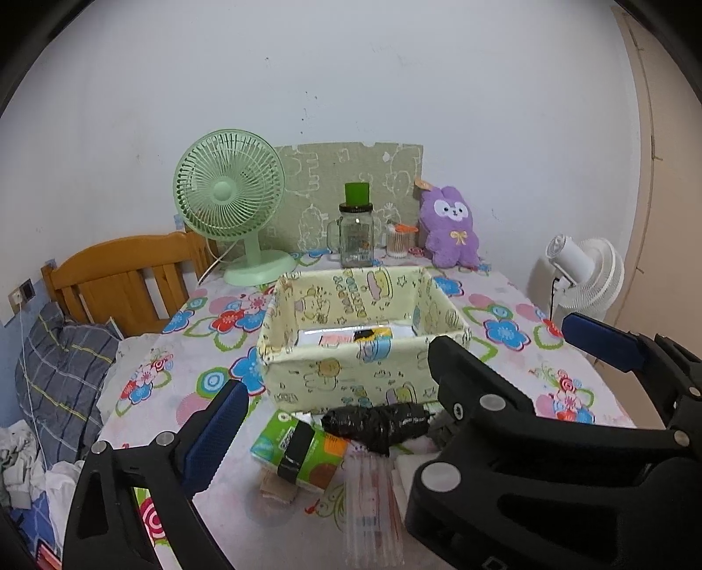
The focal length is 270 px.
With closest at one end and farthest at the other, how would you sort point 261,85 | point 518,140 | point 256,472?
point 256,472 → point 261,85 → point 518,140

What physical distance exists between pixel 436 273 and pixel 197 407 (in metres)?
0.53

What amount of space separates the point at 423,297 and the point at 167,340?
0.42 m

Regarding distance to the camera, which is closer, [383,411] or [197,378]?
[383,411]

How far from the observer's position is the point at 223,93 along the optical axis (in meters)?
0.46

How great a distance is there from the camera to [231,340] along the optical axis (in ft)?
1.28

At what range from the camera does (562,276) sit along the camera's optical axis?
0.65m

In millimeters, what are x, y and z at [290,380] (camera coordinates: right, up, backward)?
(-57, -66, -233)

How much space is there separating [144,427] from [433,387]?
1.156 ft

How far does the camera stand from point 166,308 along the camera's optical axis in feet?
2.40

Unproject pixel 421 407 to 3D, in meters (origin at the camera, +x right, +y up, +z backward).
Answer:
(0.067, -0.101, -0.250)

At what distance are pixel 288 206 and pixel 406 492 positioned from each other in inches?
26.07

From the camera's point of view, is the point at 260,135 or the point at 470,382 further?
the point at 260,135

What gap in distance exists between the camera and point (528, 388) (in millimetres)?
285

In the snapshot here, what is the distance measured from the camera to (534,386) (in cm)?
28.5

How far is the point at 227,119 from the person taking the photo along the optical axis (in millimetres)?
506

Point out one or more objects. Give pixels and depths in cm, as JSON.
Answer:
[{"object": "wooden bedhead", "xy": [123, 276], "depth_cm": 64.8}, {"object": "green fan", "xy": [231, 205], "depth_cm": 42.1}, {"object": "green lid", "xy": [357, 194], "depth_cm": 52.8}, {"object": "purple plush rabbit", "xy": [452, 232], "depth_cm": 58.4}, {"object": "green tissue pack", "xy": [298, 447], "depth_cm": 20.9}, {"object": "yellow cartoon-print fabric box", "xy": [351, 376], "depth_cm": 24.1}]

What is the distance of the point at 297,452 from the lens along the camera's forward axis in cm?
20.4
